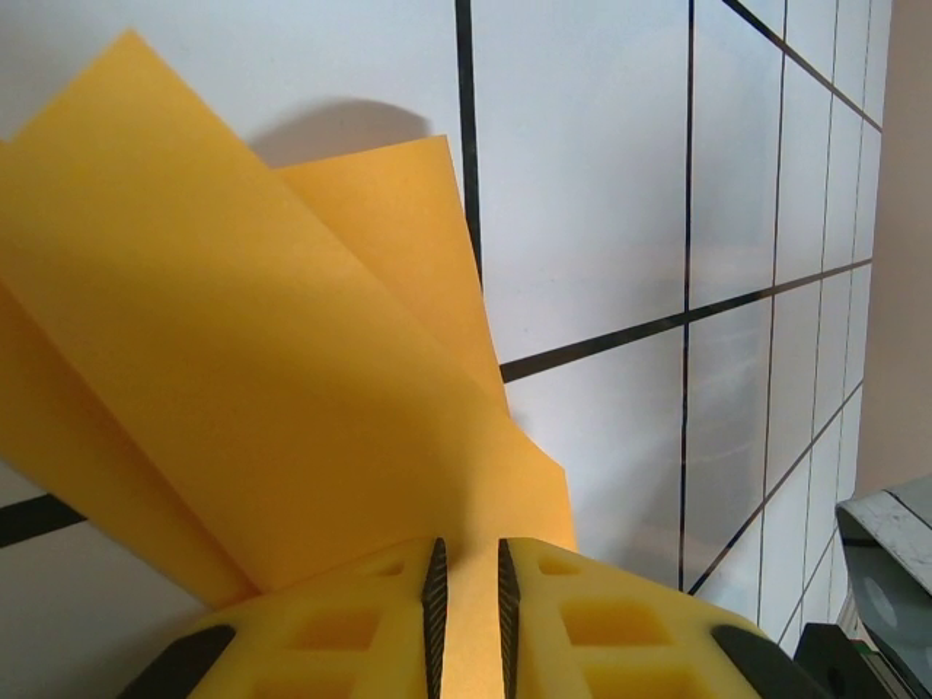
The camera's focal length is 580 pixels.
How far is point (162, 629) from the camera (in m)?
0.068
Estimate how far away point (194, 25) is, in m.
0.065
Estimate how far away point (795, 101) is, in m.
0.254
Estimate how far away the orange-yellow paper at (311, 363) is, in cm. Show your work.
Real span ≈ 3.7 cm
Opposite edges: (179, 493), (385, 292)
Span in pixels = sqrt((385 - 179)^2 + (493 - 292)^2) = 288 px
Distance from the camera = focal length * real span / span in pixels = 580 * 3.7 / 288 = 7.5 cm
